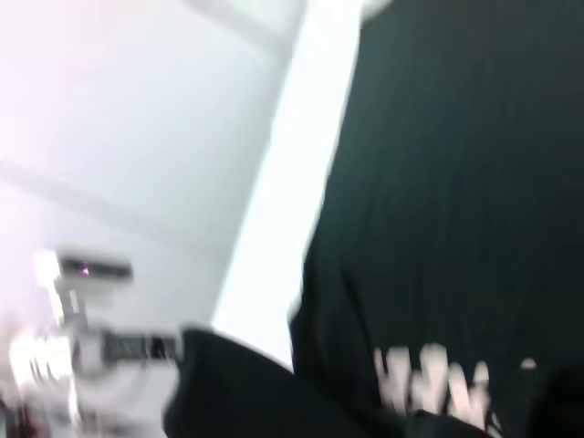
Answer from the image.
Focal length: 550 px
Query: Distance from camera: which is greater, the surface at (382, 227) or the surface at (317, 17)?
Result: From the camera's viewpoint, the farther of the surface at (382, 227) and the surface at (317, 17) is the surface at (317, 17).
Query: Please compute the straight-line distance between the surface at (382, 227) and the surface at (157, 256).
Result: As the crow flies, the surface at (382, 227) to the surface at (157, 256) is 533 mm.
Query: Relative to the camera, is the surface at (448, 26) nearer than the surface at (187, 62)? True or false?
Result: True.
